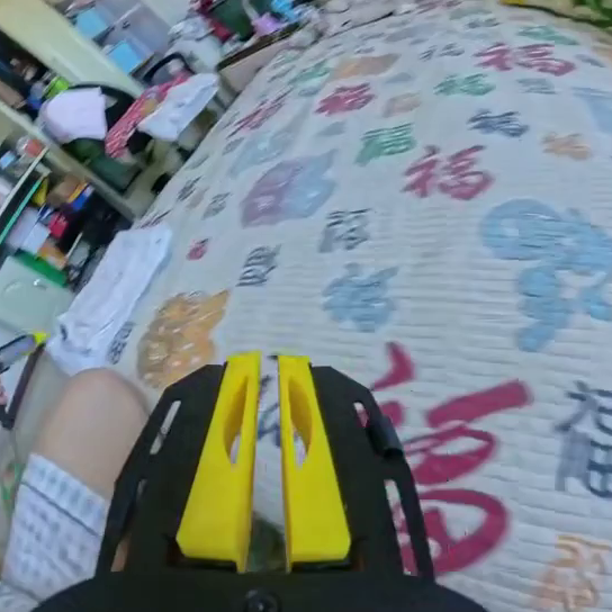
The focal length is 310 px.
(1) What's the depth of the surface at 519,358 in this frame?
A. 35 centimetres B. 21 centimetres
Solution: B.
(2) Which is nearer in depth, the surface at 457,326 or the surface at 171,99?
A. the surface at 171,99 B. the surface at 457,326
Solution: B.
(3) So how far away from us is the surface at 61,473 in this picture?
A. 16 centimetres B. 24 centimetres C. 36 centimetres
Solution: B.
(4) Depth estimate for the surface at 227,214, please.
A. 26 centimetres B. 53 centimetres
Solution: B.
(5) In this picture, how far from the camera is the surface at 72,137?
A. 60 centimetres B. 117 centimetres
Solution: B.
(6) depth from camera for the surface at 192,189
A. 9 centimetres B. 68 centimetres C. 35 centimetres D. 18 centimetres
Solution: B.
(7) how far apart the surface at 519,358 and the surface at 171,99
A. 155 centimetres B. 104 centimetres
Solution: A.
